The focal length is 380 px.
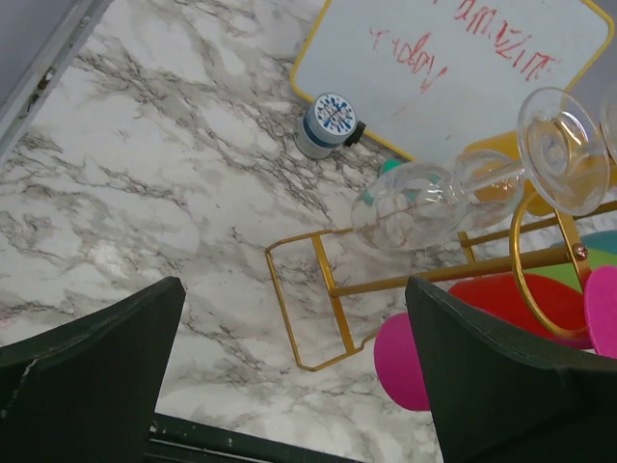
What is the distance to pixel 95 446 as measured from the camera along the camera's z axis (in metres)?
0.088

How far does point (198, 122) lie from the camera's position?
485 mm

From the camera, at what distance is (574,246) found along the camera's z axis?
19.9 cm

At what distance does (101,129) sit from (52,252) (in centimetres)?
15.1

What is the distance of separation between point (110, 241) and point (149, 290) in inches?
13.15

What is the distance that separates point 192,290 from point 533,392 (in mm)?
412

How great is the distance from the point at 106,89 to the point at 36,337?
1.486 feet

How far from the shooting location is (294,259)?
49.4 centimetres

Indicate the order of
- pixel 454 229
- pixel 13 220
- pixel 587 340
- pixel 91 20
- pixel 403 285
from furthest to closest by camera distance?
pixel 91 20
pixel 13 220
pixel 403 285
pixel 454 229
pixel 587 340

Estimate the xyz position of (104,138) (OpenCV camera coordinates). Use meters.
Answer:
(-0.241, -0.114, 0.436)

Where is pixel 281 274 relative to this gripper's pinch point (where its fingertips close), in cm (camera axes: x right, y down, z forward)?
(-3.2, 3.0, 33.3)

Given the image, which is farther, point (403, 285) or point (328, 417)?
point (328, 417)

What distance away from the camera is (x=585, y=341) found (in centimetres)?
18.9

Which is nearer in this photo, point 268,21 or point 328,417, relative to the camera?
point 328,417

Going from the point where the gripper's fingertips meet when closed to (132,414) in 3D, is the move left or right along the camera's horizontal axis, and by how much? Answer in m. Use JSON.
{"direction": "left", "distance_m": 0.044}

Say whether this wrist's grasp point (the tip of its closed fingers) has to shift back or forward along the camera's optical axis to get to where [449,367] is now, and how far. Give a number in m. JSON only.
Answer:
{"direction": "back", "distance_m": 0.046}

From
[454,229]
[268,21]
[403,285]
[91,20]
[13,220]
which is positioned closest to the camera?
[454,229]

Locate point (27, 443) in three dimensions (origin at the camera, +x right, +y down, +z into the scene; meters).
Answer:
(-0.052, 0.038, 0.068)

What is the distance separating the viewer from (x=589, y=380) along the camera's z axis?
52 mm

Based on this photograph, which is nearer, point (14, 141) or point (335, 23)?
point (14, 141)

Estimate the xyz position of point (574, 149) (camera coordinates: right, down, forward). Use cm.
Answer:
(14.3, -4.7, 20.4)

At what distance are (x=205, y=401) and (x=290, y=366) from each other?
0.345 feet

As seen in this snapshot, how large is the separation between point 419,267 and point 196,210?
33.4 centimetres

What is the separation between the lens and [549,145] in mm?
199

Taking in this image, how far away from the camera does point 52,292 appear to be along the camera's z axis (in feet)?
1.252

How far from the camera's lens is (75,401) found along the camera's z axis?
8.1cm

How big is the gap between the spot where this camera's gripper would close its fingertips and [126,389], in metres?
0.068
